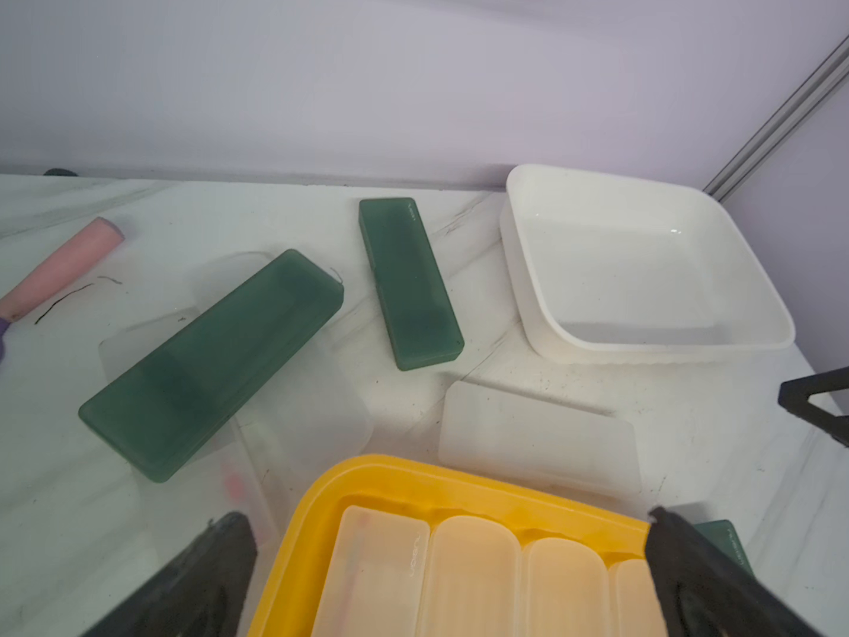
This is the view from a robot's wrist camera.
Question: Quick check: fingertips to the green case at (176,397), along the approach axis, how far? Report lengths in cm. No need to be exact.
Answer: ~17 centimetres.

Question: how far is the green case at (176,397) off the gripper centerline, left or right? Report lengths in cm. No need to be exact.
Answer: Left: 20 centimetres.

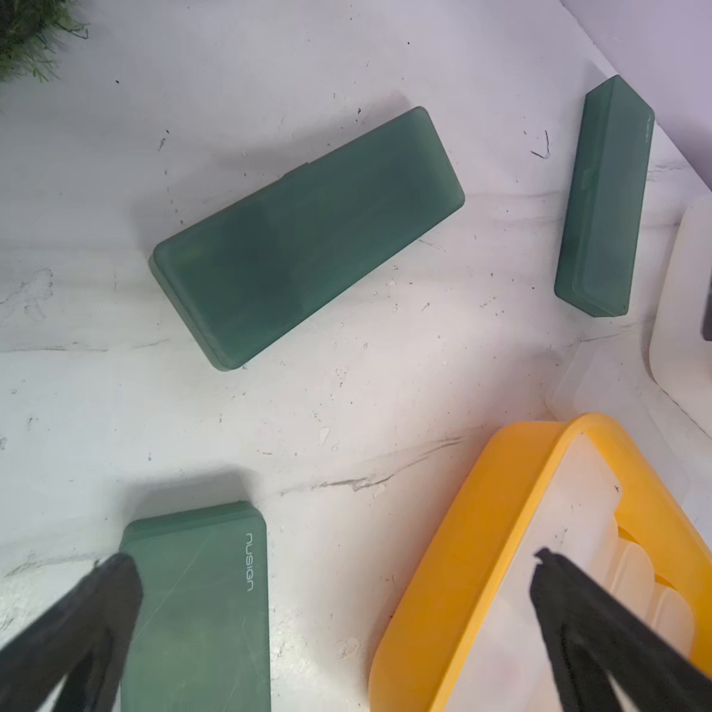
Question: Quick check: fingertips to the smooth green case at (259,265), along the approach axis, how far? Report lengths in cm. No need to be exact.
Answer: ~14 centimetres.

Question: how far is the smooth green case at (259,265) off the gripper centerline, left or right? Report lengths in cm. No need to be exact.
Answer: Left: 4 centimetres.

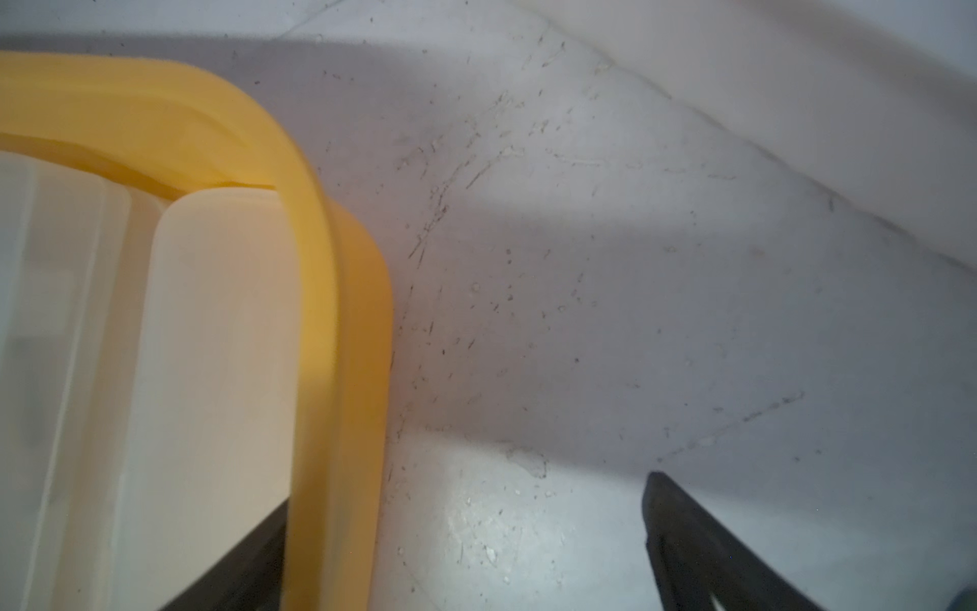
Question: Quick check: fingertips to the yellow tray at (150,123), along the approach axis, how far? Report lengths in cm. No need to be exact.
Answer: ~4 centimetres.

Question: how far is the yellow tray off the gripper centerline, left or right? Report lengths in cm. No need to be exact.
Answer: Left: 9 centimetres.

